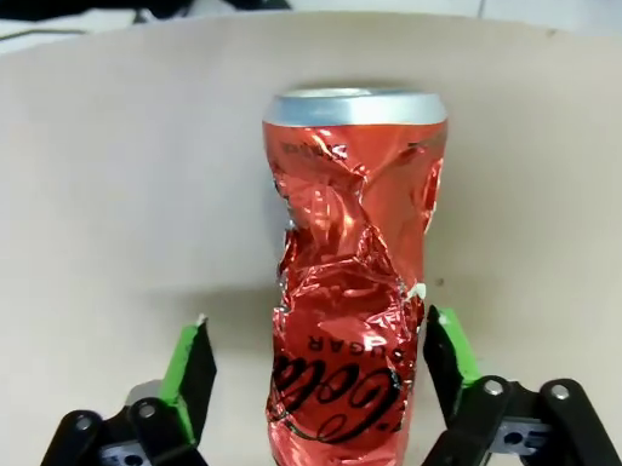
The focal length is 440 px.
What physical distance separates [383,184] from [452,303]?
7.7cm

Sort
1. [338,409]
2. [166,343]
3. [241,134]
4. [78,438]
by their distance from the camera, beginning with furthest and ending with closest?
1. [166,343]
2. [241,134]
3. [338,409]
4. [78,438]

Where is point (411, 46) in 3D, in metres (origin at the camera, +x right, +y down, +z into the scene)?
(0.033, -0.061, 0.134)

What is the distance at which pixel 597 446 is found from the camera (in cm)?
7.3

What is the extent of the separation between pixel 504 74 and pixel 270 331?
0.127 metres

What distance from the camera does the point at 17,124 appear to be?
0.146 m

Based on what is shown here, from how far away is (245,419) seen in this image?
0.180m

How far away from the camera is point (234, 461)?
188 mm

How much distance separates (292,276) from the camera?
0.118 metres

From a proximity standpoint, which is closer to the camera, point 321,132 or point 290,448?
point 321,132

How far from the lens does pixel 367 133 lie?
9.9 centimetres

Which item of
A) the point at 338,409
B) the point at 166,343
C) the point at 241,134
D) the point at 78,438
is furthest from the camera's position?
the point at 166,343

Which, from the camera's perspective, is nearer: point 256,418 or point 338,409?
point 338,409

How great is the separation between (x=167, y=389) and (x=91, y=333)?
0.289 feet

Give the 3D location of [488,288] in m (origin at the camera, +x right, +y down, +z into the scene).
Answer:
(0.067, 0.021, 0.157)

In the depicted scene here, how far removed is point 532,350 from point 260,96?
14.6 cm

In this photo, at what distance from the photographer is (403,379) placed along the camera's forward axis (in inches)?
4.76

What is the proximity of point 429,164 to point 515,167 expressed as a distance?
0.179 ft

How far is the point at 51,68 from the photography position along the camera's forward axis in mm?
139

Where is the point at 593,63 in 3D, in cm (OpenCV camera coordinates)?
(10.4, -6.2, 13.1)

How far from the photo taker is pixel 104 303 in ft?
0.546

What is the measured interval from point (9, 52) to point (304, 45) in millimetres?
121
